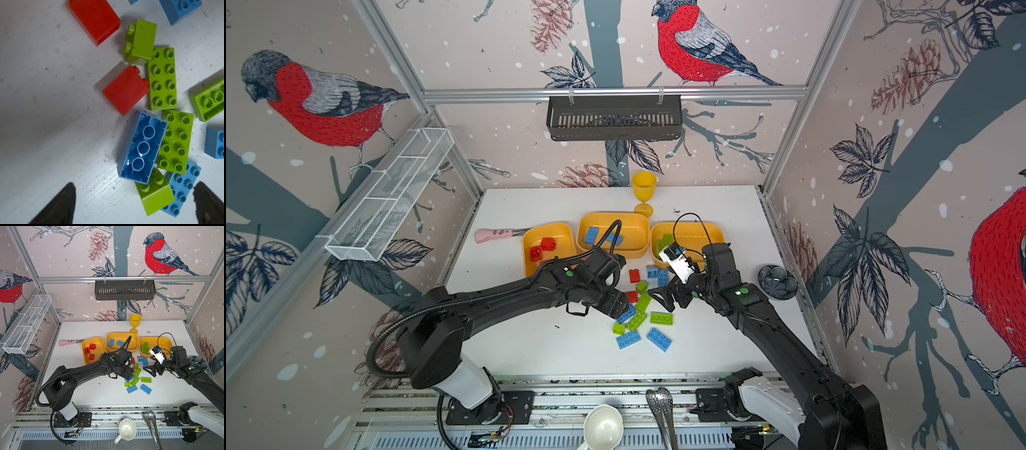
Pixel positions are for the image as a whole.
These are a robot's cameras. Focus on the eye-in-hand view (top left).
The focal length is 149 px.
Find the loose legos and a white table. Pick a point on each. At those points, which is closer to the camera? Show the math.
Loose legos: at (175, 140), depth: about 16.4 cm
White table: at (15, 90), depth: about 14.1 cm
Depths: 14.1 < 16.4
Closer: white table
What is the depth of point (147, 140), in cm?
16.1
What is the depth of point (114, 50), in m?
0.159
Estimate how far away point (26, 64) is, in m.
0.142
